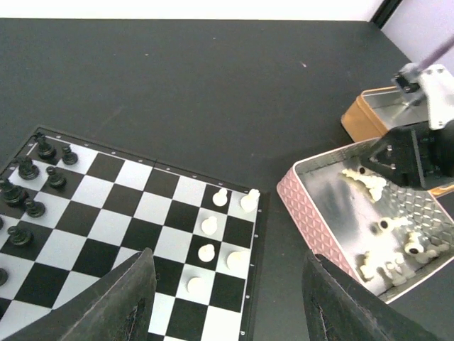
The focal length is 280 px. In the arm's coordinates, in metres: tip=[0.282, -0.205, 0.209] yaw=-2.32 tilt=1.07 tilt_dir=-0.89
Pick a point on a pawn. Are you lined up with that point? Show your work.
Pawn: at (69, 158)
Going straight down, the gripper lands at: (178, 324)
Error right in the image: about -0.133 m
Error up in the image: about 0.151 m
Image right, in the arm's axes = (cos(yaw), sin(yaw)) = (cos(-2.32), sin(-2.32)) = (-0.681, -0.732)
Image up, in the arm's axes = (-sin(yaw), cos(yaw)) = (0.732, -0.681)
Move = error right * image right + error up * image up = -0.133 * (-0.681, -0.732) + 0.151 * (0.732, -0.681) = (0.201, -0.005) m
Goal = tip + move = (0.282, -0.205) + (0.201, -0.005) = (0.483, -0.210) m
Distance to move = sqrt(0.201^2 + (-0.005)^2) = 0.201 m
Lined up (within 0.02 m)? 0.201 >= 0.02, so no
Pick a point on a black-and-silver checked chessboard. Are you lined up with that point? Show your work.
Black-and-silver checked chessboard: at (123, 202)
Going straight down, the gripper lands at: (178, 324)
Error right in the image: about -0.070 m
Error up in the image: about 0.110 m
Image right, in the arm's axes = (cos(yaw), sin(yaw)) = (cos(-2.32), sin(-2.32)) = (-0.681, -0.732)
Image up, in the arm's axes = (-sin(yaw), cos(yaw)) = (0.732, -0.681)
Move = error right * image right + error up * image up = -0.070 * (-0.681, -0.732) + 0.110 * (0.732, -0.681) = (0.128, -0.024) m
Goal = tip + move = (0.282, -0.205) + (0.128, -0.024) = (0.410, -0.229) m
Distance to move = sqrt(0.128^2 + (-0.024)^2) = 0.130 m
Lined up (within 0.02 m)? 0.130 >= 0.02, so no
